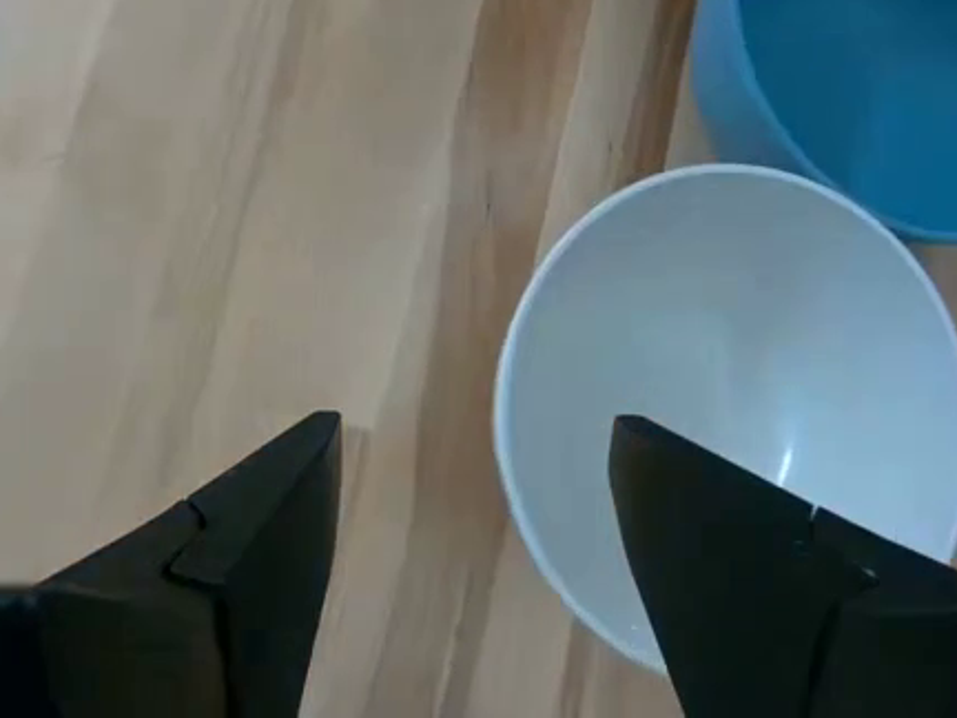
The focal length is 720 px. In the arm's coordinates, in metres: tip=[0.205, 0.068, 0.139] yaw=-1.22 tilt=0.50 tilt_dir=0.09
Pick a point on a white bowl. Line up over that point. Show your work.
White bowl: at (732, 309)
Where the gripper would land: (394, 434)
Error right in the image ≈ 0.128 m
Error up in the image ≈ 0.046 m
Image right, in the arm's axes = (cos(yaw), sin(yaw)) = (cos(-1.22), sin(-1.22)) = (0.344, -0.939)
Image up, in the arm's axes = (-sin(yaw), cos(yaw)) = (0.939, 0.344)
Move = error right × image right + error up × image up = 0.128 × (0.344, -0.939) + 0.046 × (0.939, 0.344) = (0.087, -0.104) m
Goal = tip + move = (0.205, 0.068) + (0.087, -0.104) = (0.292, -0.036) m
Distance to move = √(0.087² + (-0.104)²) = 0.136 m
Lined up before moving (within 0.02 m)? 0.136 ≥ 0.02, so no
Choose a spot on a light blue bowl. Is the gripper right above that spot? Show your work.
Light blue bowl: at (909, 52)
Where the gripper would land: (394, 434)
Error right in the image ≈ 0.211 m
Error up in the image ≈ 0.154 m
Image right, in the arm's axes = (cos(yaw), sin(yaw)) = (cos(-1.22), sin(-1.22)) = (0.344, -0.939)
Image up, in the arm's axes = (-sin(yaw), cos(yaw)) = (0.939, 0.344)
Move = error right × image right + error up × image up = 0.211 × (0.344, -0.939) + 0.154 × (0.939, 0.344) = (0.217, -0.145) m
Goal = tip + move = (0.205, 0.068) + (0.217, -0.145) = (0.422, -0.077) m
Distance to move = √(0.217² + (-0.145)²) = 0.261 m
Lined up (within 0.02 m)? 0.261 ≥ 0.02, so no
